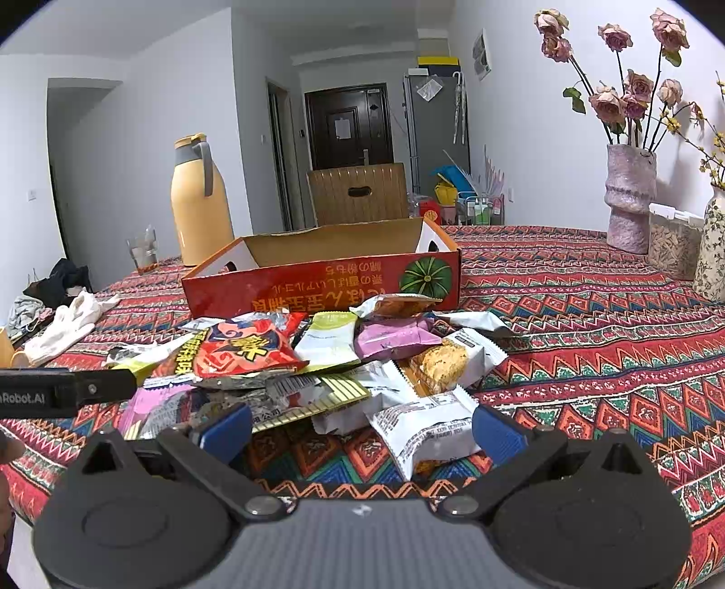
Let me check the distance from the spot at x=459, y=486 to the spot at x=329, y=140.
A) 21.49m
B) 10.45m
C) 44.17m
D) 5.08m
D)

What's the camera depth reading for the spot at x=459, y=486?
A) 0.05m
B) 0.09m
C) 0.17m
C)

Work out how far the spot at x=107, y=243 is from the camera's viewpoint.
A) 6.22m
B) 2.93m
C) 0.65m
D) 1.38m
B)

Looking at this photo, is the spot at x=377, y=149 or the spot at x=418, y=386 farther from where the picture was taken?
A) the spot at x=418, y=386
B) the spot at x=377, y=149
B)

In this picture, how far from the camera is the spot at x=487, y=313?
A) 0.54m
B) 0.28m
B)

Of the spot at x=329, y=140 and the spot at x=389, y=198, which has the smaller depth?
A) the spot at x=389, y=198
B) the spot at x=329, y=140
A)

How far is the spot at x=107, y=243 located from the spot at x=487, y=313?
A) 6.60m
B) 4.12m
B)

